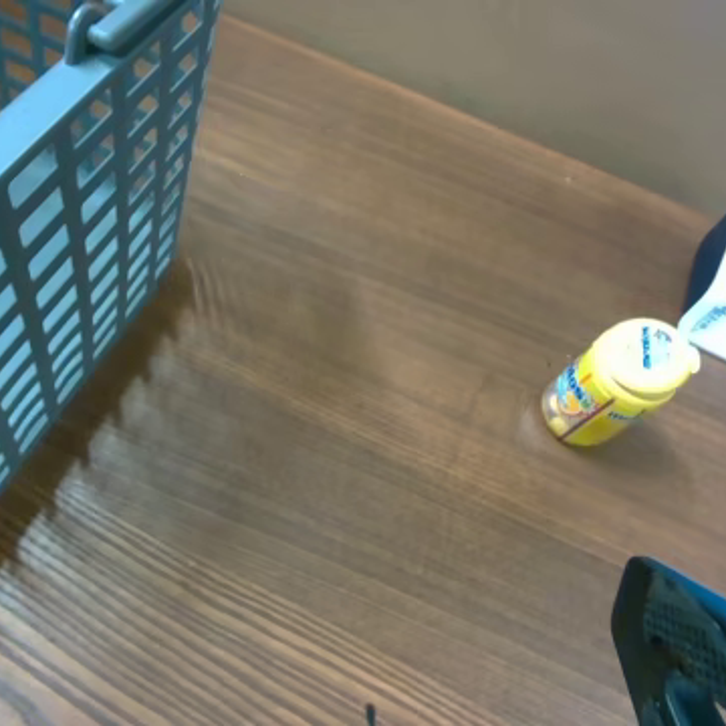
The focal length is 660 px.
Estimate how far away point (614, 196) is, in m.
0.626
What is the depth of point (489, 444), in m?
0.475
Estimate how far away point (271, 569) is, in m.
0.410
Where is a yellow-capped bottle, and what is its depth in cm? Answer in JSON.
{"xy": [640, 361], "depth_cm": 40.4}
